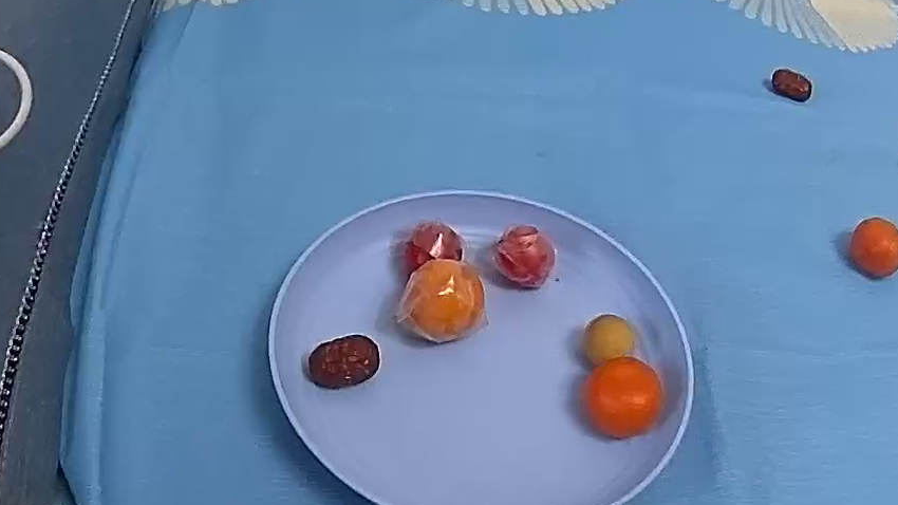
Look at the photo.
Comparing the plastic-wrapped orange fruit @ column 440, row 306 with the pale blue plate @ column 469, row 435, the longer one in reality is the pale blue plate.
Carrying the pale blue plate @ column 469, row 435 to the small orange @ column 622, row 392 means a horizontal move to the right in the frame.
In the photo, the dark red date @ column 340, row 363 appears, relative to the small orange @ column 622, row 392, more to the left.
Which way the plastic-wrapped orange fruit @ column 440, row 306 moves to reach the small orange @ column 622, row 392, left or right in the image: right.
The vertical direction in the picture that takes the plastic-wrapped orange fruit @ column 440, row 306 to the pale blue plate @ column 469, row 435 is down.
